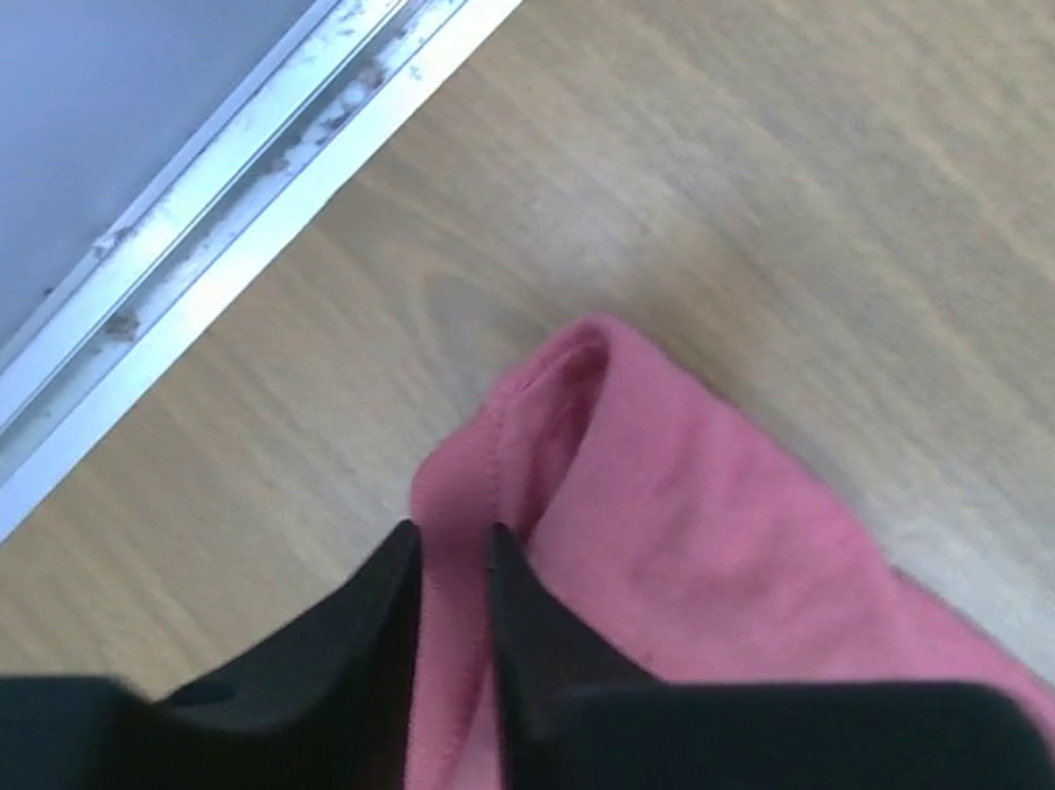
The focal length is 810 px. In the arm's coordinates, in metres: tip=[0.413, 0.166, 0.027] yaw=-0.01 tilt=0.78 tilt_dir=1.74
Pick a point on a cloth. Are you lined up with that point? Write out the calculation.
Cloth: at (660, 513)
Where the gripper would land if lowered straight down: (449, 543)
Error right in the image: about 0.038 m
Error up in the image: about 0.007 m
Image right, in the arm's axes = (cos(yaw), sin(yaw)) = (cos(-0.01), sin(-0.01)) = (1.000, -0.010)
Image up, in the arm's axes = (-sin(yaw), cos(yaw)) = (0.010, 1.000)
Move = error right * image right + error up * image up = 0.038 * (1.000, -0.010) + 0.007 * (0.010, 1.000) = (0.038, 0.007) m
Target = tip + move = (0.413, 0.166) + (0.038, 0.007) = (0.451, 0.173) m
Distance to move = sqrt(0.038^2 + 0.007^2) = 0.039 m
Lined up (within 0.02 m)? 0.039 >= 0.02, so no
